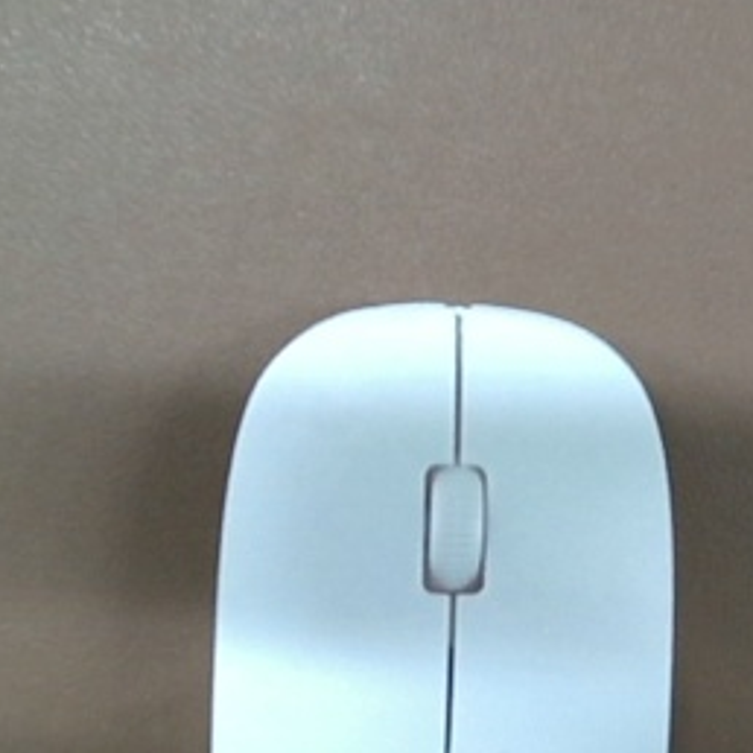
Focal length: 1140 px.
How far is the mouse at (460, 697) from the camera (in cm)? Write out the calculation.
Real span ≈ 5.6 cm
Opposite edges: (214, 697), (669, 697)
Apparent span = 669 - 214 = 455 px
Distance from the camera = focal length · real span / apparent span = 1140 · 5.6 / 455 = 14.0 cm
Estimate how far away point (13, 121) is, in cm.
14.7
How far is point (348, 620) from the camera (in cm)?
13.7
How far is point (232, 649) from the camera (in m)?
0.136
